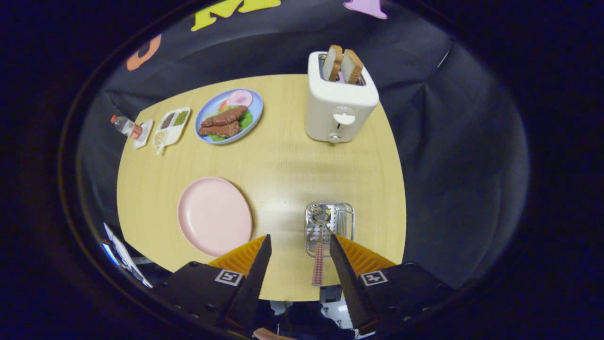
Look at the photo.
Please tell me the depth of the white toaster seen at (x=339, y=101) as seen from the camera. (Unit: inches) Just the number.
8.3
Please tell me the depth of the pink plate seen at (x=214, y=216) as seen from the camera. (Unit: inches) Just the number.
11.3
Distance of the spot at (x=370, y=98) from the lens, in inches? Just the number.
8.2
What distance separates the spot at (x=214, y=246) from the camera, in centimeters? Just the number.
26.4
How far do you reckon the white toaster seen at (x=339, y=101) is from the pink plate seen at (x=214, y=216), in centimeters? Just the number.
36.6
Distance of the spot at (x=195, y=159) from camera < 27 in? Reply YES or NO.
YES
